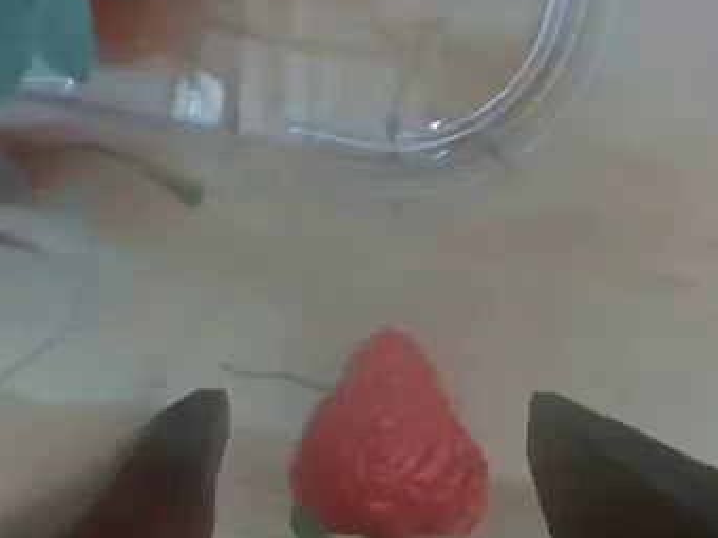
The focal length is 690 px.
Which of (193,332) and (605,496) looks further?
(193,332)

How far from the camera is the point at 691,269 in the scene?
0.361 ft

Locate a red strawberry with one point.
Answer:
[389, 450]

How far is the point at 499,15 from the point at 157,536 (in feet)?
0.29

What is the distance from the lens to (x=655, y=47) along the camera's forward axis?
0.344ft

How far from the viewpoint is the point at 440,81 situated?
11.2 centimetres

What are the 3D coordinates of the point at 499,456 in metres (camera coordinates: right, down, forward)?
(0.025, 0.034, 0.122)

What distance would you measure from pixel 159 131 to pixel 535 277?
7.0 centimetres

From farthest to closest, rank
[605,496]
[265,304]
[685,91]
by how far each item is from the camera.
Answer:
1. [265,304]
2. [685,91]
3. [605,496]

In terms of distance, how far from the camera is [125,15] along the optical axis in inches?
4.71

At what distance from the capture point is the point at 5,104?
0.13 m

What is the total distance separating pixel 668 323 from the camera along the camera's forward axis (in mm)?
113

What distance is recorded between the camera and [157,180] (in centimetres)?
12.5

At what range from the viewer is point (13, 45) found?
114mm

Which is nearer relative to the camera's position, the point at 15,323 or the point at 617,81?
the point at 617,81

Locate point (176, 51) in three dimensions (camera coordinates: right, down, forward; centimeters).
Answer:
(-3.1, -3.7, 11.9)

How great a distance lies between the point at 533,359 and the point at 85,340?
86 millimetres

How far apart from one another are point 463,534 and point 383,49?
0.09m
